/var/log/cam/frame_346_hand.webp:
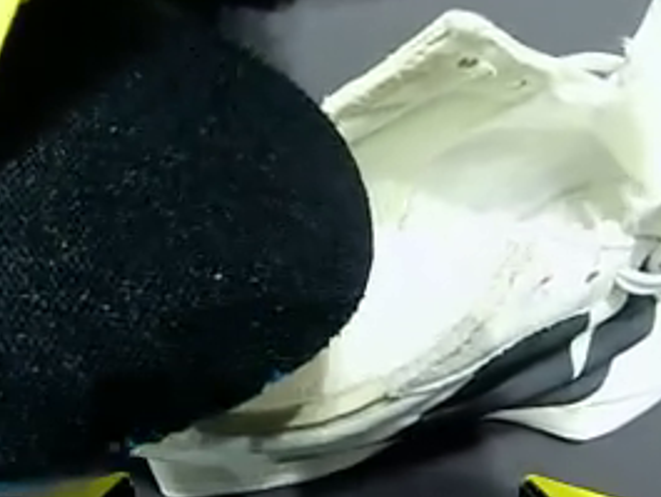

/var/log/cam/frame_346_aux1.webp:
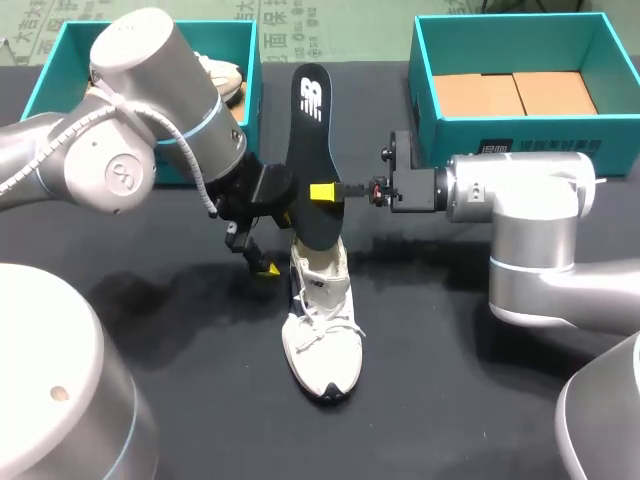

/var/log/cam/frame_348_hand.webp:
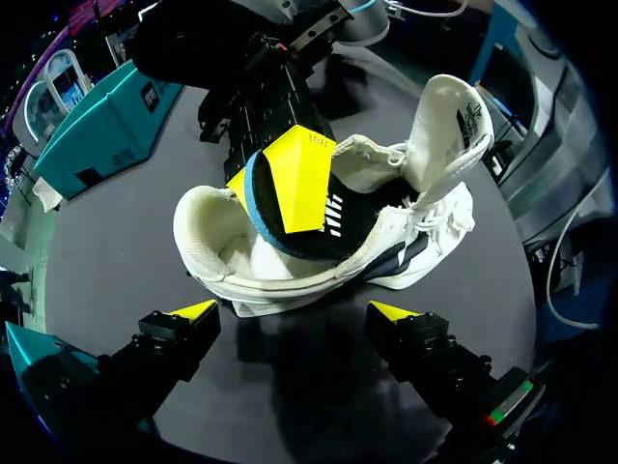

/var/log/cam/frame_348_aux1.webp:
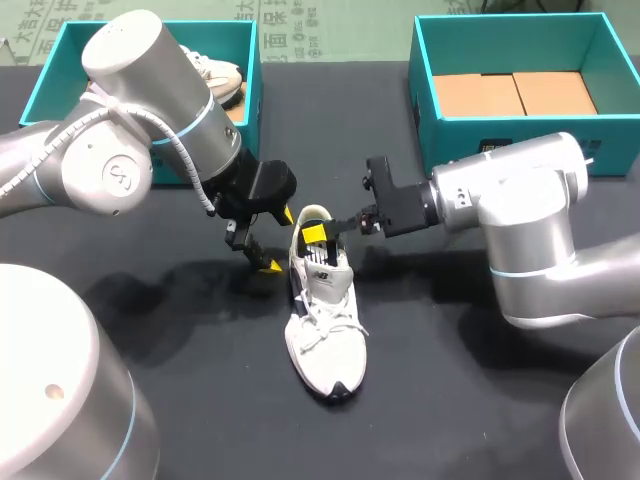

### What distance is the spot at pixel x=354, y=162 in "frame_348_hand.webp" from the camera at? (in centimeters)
about 12.7 cm

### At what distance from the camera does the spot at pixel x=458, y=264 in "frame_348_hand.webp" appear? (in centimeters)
about 19.6 cm

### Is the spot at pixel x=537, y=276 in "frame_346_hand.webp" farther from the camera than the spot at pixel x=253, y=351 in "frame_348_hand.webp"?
no

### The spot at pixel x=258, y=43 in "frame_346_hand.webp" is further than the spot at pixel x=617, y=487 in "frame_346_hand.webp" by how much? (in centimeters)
about 10.4 cm

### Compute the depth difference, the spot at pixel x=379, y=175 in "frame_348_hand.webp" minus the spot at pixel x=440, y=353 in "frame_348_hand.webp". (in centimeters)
about 8.5 cm

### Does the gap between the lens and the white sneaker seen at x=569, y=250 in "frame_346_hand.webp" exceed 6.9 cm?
yes

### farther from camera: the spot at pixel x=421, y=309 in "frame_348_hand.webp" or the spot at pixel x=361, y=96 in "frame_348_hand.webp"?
the spot at pixel x=361, y=96 in "frame_348_hand.webp"

